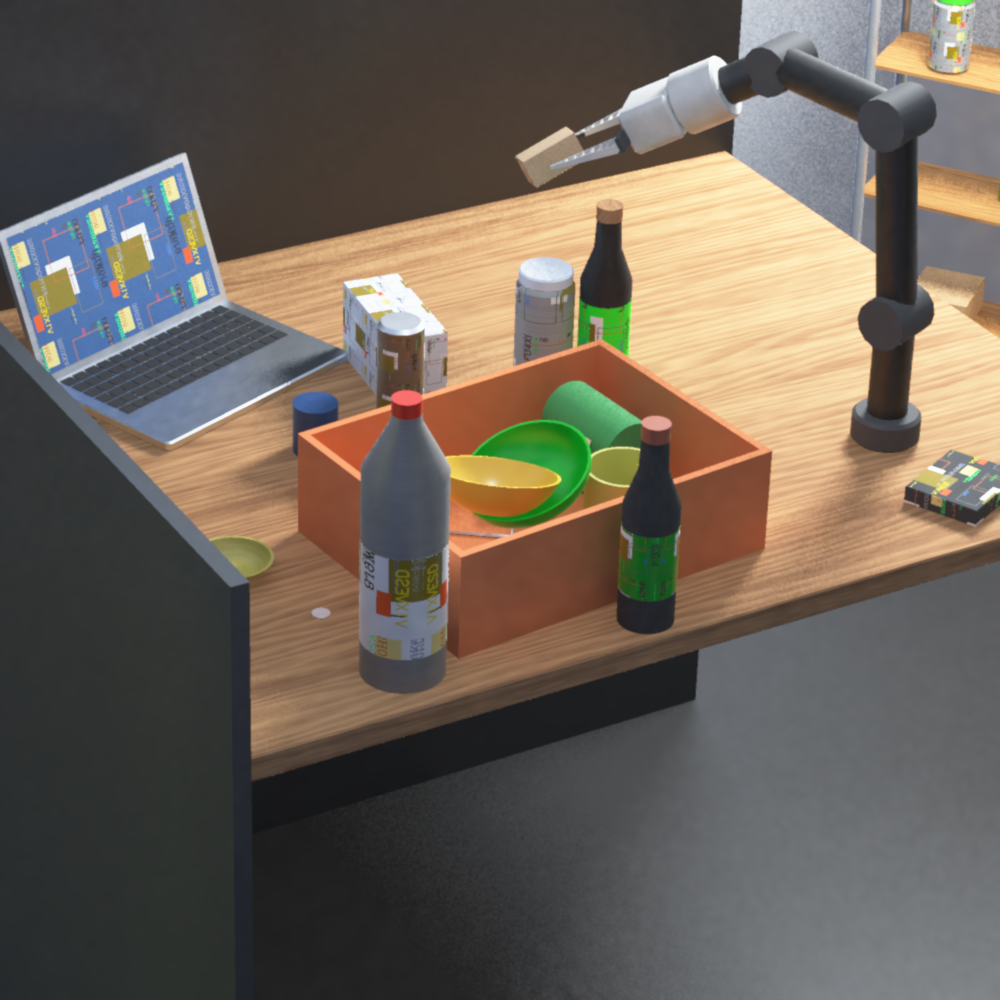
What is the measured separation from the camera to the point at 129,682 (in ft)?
11.589

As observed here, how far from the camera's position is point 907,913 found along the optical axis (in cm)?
461.9

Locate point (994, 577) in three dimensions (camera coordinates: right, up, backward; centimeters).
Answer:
(76.4, -12.0, -537.0)

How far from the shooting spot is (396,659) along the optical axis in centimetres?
343.8

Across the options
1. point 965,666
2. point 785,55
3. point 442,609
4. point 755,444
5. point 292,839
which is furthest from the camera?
point 965,666

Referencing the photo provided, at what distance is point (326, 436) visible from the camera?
367.8cm

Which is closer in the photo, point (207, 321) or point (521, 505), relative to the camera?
point (521, 505)

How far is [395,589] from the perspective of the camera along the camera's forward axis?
3.398m

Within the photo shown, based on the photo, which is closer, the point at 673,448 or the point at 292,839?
the point at 673,448

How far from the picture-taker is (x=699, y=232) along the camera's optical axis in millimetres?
4390

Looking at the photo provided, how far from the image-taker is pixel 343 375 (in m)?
4.033

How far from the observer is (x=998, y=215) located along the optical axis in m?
5.462

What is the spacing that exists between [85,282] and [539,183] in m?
0.542

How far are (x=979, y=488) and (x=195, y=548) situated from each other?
963mm

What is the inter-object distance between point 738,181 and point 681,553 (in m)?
1.004

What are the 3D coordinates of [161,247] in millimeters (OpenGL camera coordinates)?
(-398, 297, -4091)

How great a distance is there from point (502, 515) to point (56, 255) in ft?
2.343
